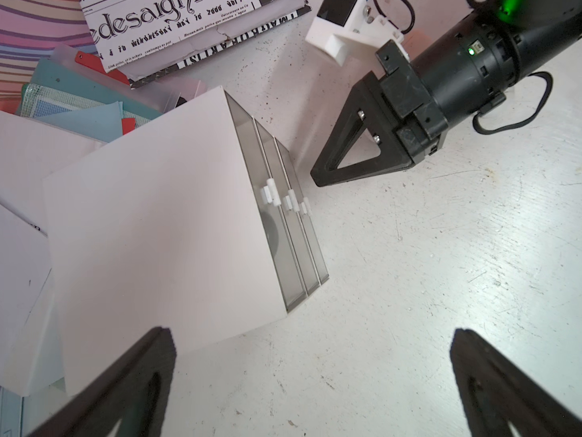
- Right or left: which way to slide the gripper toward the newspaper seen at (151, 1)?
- Should be left.
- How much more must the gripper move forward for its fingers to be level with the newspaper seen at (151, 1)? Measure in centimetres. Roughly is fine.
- About 30 cm, forward only.
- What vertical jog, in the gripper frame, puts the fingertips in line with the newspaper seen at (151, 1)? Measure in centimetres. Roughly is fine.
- Move 13 cm up.
